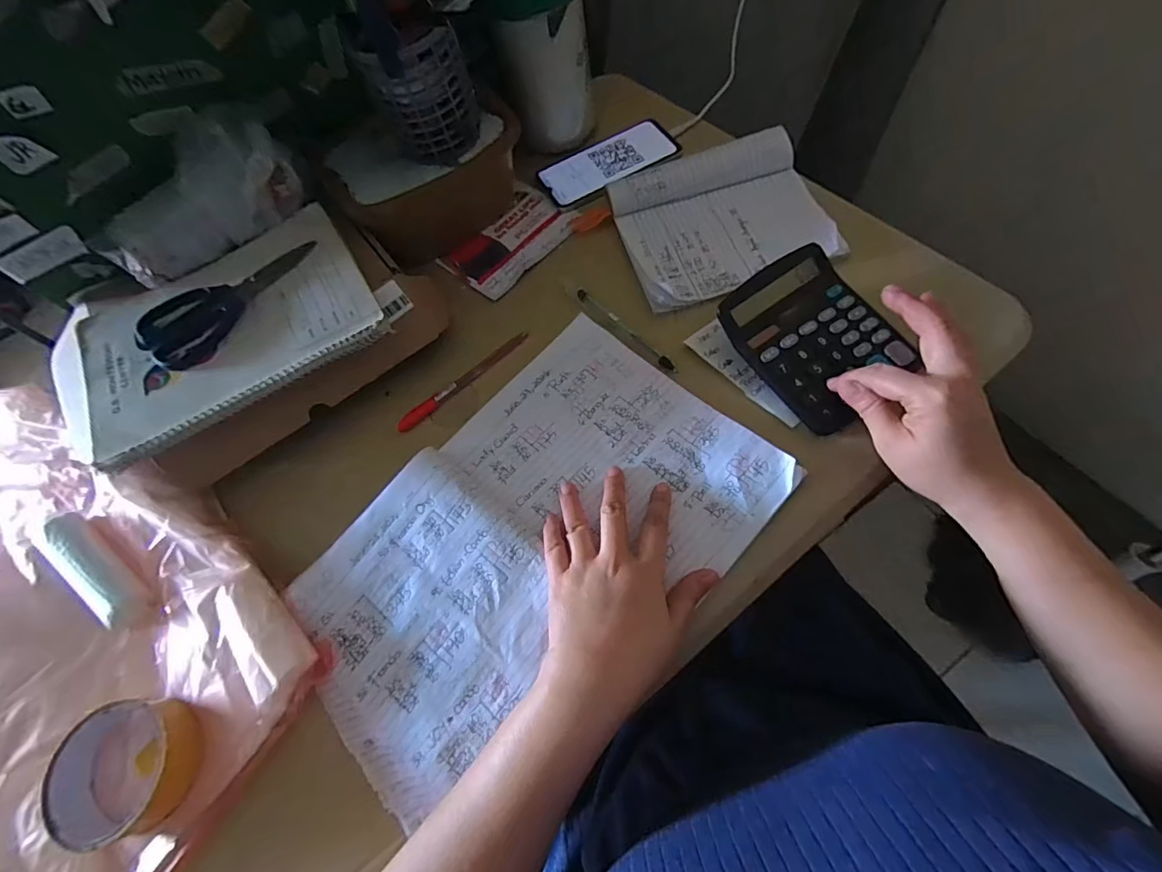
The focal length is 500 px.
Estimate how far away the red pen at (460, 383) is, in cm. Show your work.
Edge pixels: (397, 431), (525, 333)
Real span across the view ~ 15.4 cm
Apparent span = sqrt((525 - 397)**2 + (431 - 333)**2) = 161 px
Distance = focal length * real span / apparent span = 500 * 15.4 / 161 = 47.8 cm
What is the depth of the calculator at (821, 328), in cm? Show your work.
Edge pixels: (736, 289), (858, 420)
Real span across the view ~ 15.3 cm
Apparent span = sqrt((858 - 736)**2 + (420 - 289)**2) = 179 px
Distance = focal length * real span / apparent span = 500 * 15.3 / 179 = 42.7 cm
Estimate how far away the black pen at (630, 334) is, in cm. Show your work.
Edge pixels: (575, 292), (674, 373)
Real span across the view ~ 12.3 cm
Apparent span = sqrt((674 - 575)**2 + (373 - 292)**2) = 128 px
Distance = focal length * real span / apparent span = 500 * 12.3 / 128 = 48.0 cm
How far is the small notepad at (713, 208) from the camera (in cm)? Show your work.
Edge pixels: (626, 251), (808, 189)
Real span across the view ~ 19.5 cm
Apparent span = sqrt((808 - 626)**2 + (251 - 189)**2) = 192 px
Distance = focal length * real span / apparent span = 500 * 19.5 / 192 = 50.8 cm
